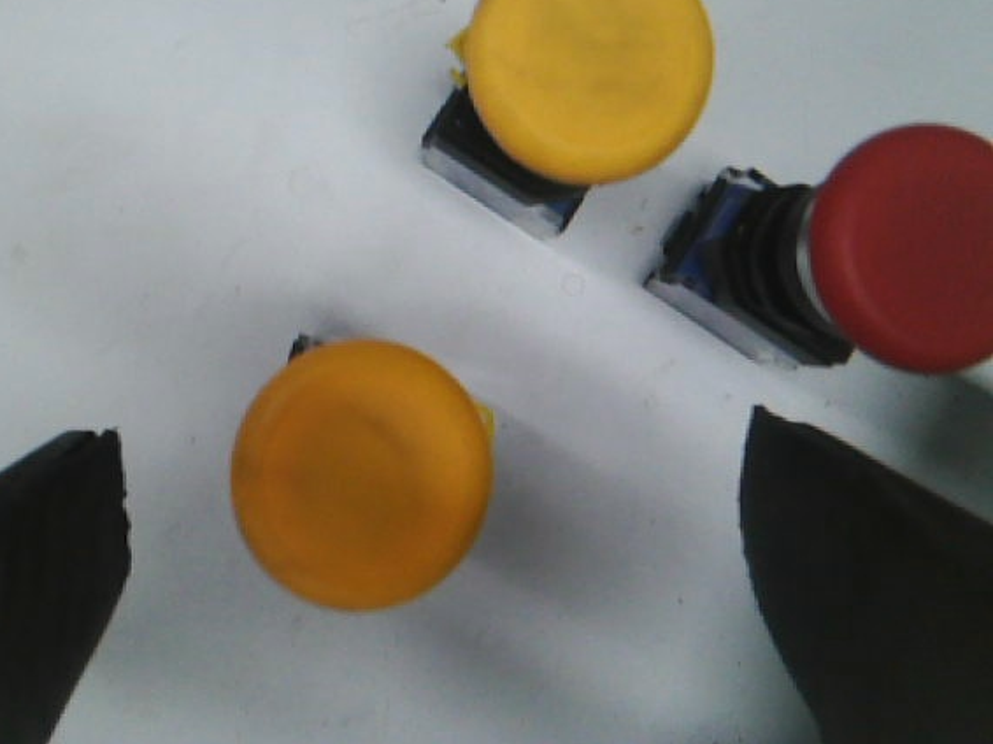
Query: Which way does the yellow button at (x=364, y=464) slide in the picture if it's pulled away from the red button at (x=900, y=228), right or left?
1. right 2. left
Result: 2
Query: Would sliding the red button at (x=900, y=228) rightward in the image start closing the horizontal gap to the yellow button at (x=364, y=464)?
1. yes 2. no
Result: 2
